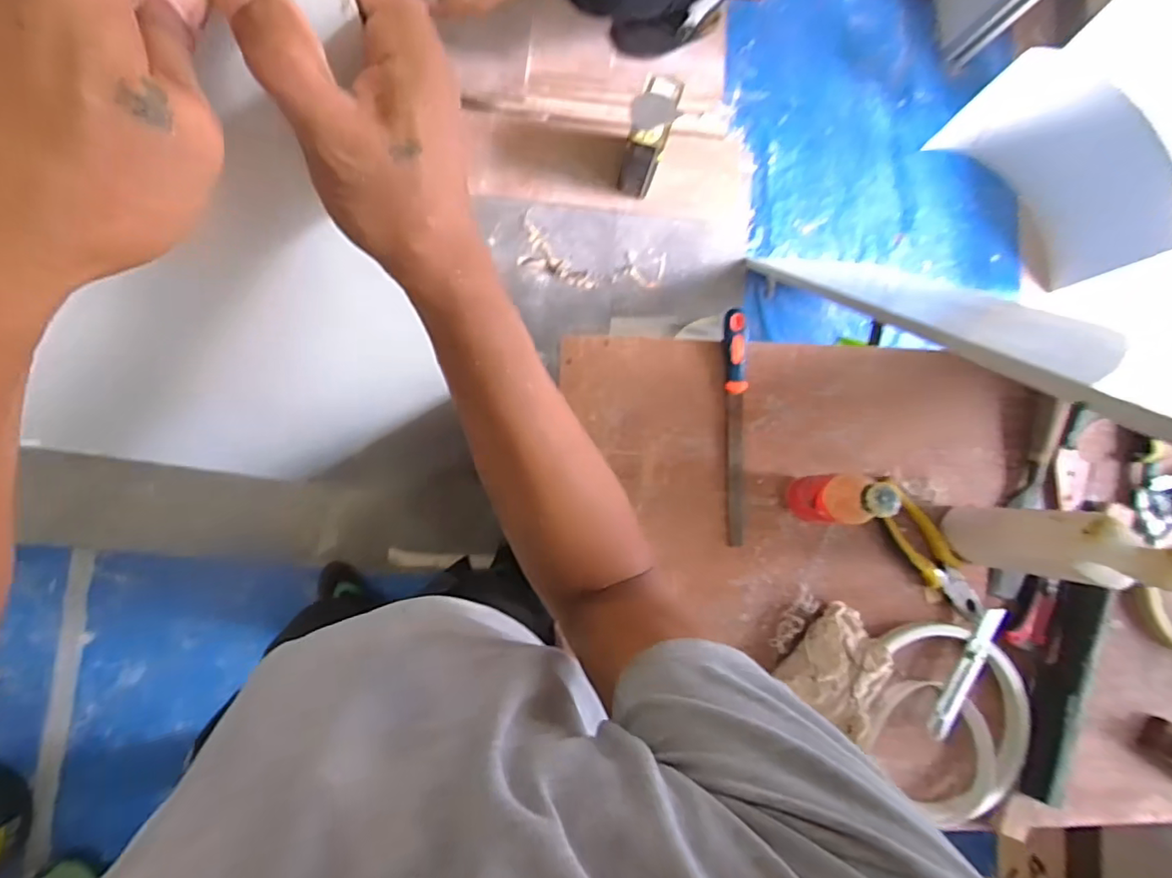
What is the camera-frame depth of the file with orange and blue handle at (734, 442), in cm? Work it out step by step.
Edge pixels: (734, 307), (739, 546)
Physical span parallel to the image plane ~ 29.0 cm
Apparent span = sqrt((739 - 734)**2 + (546 - 307)**2) = 239 px
Focal length ~ 580 px
Distance from the camera = focal length * physical span / apparent span = 580 * 29.0 / 239 = 70.4 cm
